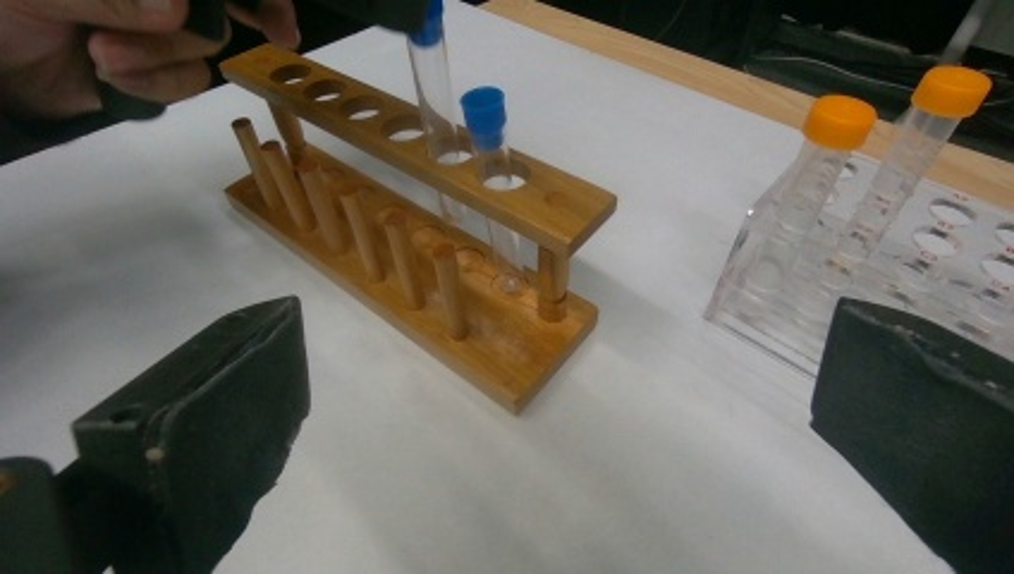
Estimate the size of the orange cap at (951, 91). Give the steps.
Physical size ≈ 2.0 cm
Endpoints: (940, 115), (963, 68)
Apparent size = √((963 − 940)² + (115 − 68)²) = 52 px
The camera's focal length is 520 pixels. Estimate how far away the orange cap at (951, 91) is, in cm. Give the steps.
Depth = focal length × physical size / apparent size = 520 × 2.0 / 52 = 20.0 cm
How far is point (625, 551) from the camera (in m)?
0.20
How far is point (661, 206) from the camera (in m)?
0.33
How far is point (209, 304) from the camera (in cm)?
28.8
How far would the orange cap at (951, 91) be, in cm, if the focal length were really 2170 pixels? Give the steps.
Depth = focal length × physical size / apparent size = 2170 × 2.0 / 52 = 83.5 cm
